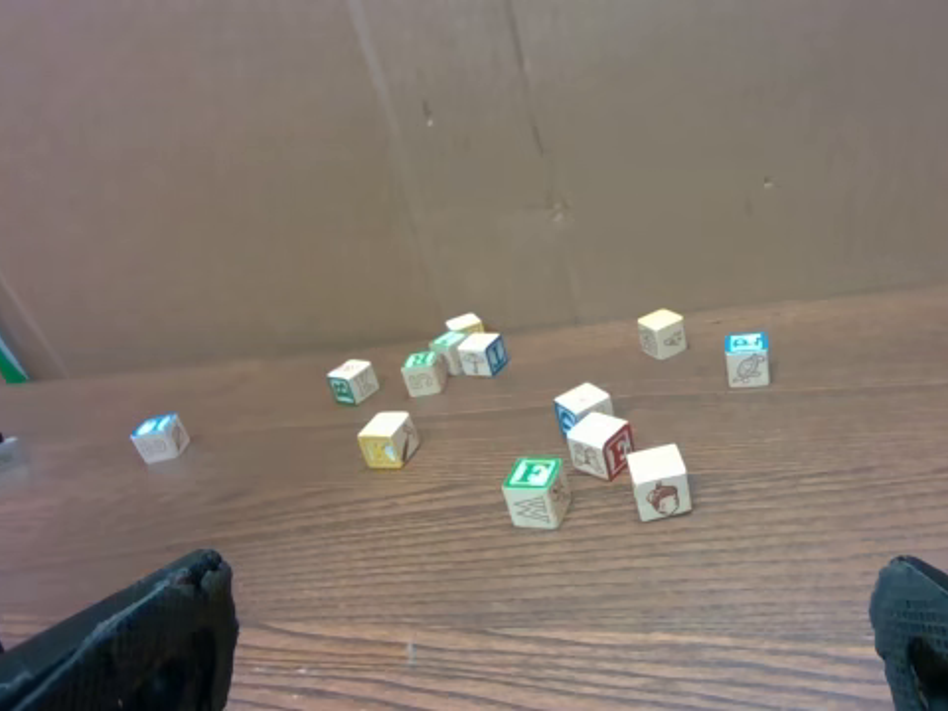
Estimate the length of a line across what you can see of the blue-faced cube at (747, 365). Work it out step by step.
Physical span ≈ 4.0 cm
Edges: (747, 332), (747, 386)
Apparent span = 386 - 332 = 54 px
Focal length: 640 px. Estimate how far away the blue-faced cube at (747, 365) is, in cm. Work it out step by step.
Depth = focal length * physical span / apparent span = 640 * 4.0 / 54 = 47.4 cm
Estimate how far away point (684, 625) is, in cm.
30.5
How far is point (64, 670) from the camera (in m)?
0.063
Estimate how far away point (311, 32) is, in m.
0.582
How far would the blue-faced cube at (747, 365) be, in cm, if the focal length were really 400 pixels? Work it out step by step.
Depth = focal length * physical span / apparent span = 400 * 4.0 / 54 = 29.6 cm
